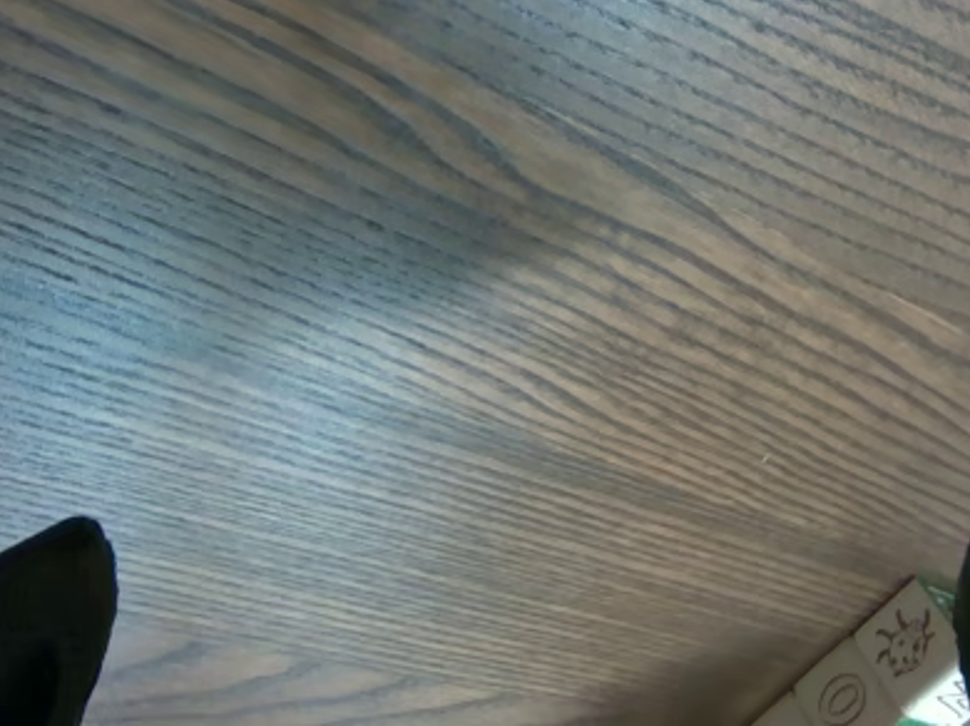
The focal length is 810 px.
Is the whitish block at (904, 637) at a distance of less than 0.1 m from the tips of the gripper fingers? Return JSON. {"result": false}
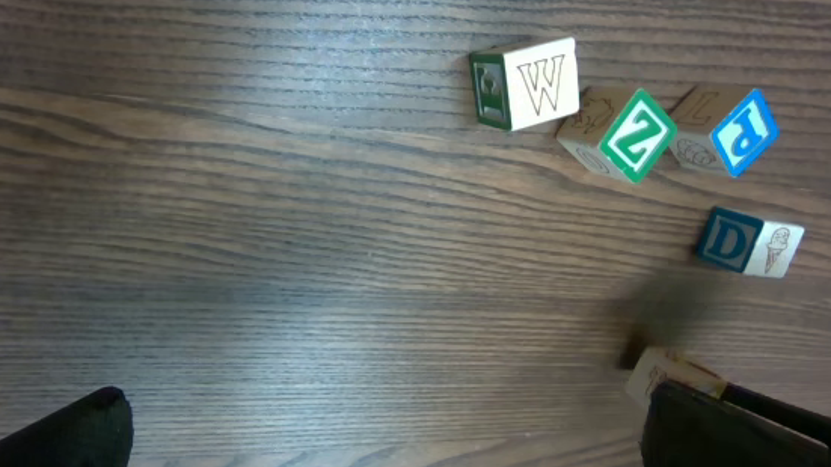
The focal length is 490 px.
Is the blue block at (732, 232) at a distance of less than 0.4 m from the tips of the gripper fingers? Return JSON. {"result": true}
